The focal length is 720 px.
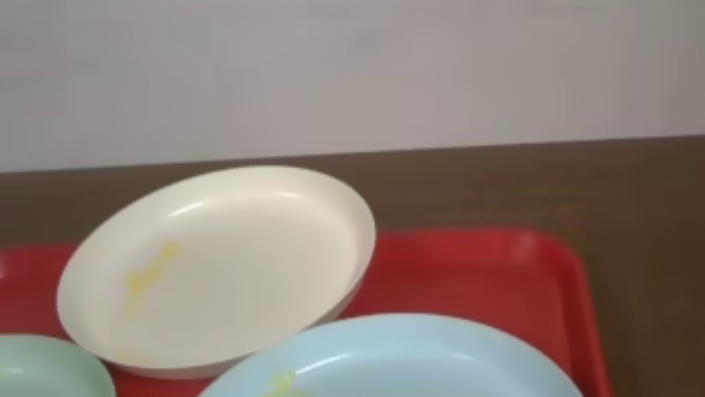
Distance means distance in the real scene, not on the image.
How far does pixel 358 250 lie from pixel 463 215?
0.357 ft

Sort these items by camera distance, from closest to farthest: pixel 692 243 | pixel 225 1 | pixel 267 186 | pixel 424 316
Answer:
pixel 424 316 → pixel 692 243 → pixel 267 186 → pixel 225 1

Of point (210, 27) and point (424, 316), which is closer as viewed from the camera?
point (424, 316)

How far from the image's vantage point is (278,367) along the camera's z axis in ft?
1.18

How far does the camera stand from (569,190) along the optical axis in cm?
52.2

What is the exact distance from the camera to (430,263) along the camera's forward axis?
452mm

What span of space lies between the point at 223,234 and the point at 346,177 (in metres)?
0.14

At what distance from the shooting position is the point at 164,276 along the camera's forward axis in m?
0.47

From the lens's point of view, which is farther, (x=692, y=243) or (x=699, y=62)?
(x=699, y=62)

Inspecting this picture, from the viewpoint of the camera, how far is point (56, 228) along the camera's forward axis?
1.904ft

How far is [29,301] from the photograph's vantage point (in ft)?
1.57

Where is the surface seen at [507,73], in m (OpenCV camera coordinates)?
(0.131, -0.104, 0.593)

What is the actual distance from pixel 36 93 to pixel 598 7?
484mm

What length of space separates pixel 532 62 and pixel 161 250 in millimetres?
326

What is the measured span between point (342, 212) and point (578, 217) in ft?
0.54

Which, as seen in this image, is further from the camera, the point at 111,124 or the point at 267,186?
the point at 111,124

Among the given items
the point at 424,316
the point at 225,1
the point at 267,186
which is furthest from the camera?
the point at 225,1

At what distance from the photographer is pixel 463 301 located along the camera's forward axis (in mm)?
411

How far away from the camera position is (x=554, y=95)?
59.5 centimetres

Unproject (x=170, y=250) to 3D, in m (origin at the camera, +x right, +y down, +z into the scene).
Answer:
(-0.116, 0.034, 0.483)

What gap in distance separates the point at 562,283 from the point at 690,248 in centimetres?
9.7

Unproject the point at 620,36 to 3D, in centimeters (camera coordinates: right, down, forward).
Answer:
(21.8, -13.2, 56.4)

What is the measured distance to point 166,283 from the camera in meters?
0.46
